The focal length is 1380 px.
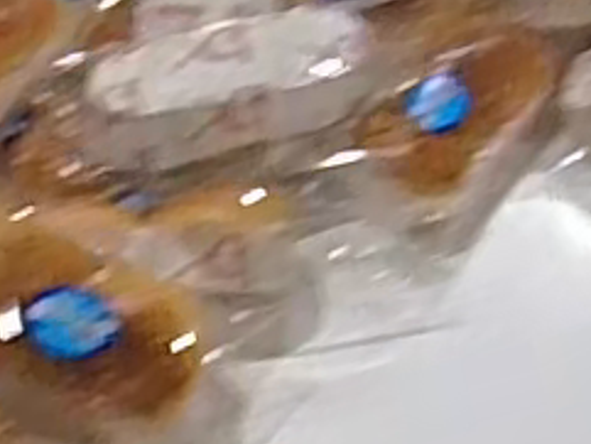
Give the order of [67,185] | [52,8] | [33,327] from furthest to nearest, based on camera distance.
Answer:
[52,8] > [67,185] > [33,327]

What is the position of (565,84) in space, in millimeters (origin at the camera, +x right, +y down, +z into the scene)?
(146, -74, 735)

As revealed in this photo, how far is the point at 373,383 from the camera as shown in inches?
25.42

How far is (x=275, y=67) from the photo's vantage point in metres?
0.69

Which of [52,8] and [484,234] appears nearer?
[484,234]

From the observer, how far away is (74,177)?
679 mm

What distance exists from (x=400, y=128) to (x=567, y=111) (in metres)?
0.10

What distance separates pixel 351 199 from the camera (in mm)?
683

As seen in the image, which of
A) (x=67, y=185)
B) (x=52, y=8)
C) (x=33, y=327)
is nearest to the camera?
(x=33, y=327)

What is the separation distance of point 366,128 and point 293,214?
59mm

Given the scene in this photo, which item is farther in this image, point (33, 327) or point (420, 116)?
point (420, 116)

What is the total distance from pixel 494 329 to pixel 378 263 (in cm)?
7.0

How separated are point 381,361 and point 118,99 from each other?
17.7 cm

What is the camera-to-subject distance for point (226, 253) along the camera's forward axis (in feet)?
2.10

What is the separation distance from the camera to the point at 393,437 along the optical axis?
24.97 inches

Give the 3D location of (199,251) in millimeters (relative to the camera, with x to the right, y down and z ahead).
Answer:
(-43, 13, 640)

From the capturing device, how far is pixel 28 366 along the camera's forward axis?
1.994ft

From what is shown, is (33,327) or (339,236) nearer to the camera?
(33,327)

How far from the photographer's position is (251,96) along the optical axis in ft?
2.23

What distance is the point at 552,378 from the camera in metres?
0.64

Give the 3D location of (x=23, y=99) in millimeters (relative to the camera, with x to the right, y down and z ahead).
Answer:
(-139, -63, 728)

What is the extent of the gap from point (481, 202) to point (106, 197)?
18.7 cm

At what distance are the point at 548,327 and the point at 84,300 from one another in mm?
213
